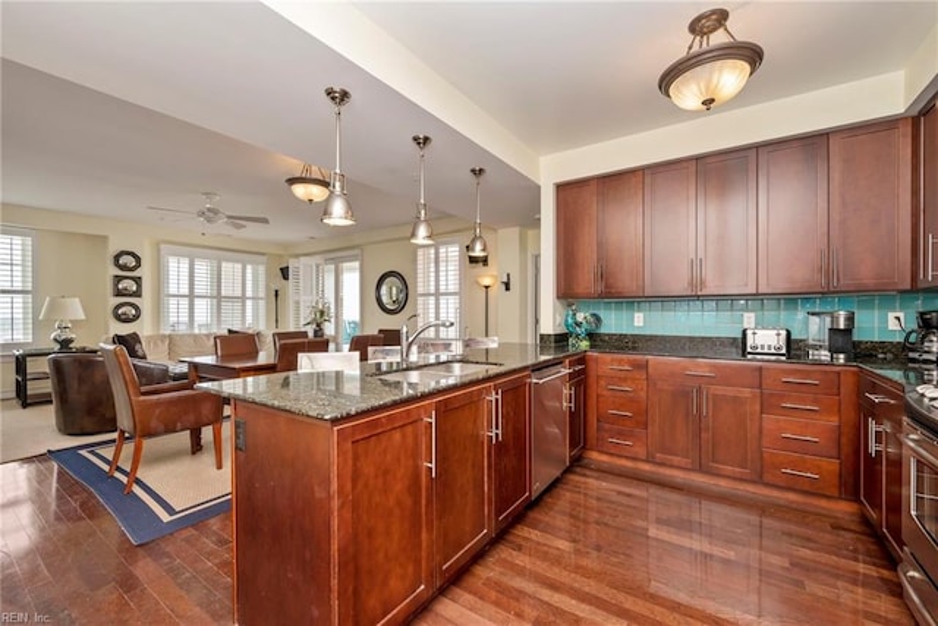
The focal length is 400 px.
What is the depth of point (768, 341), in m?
2.828
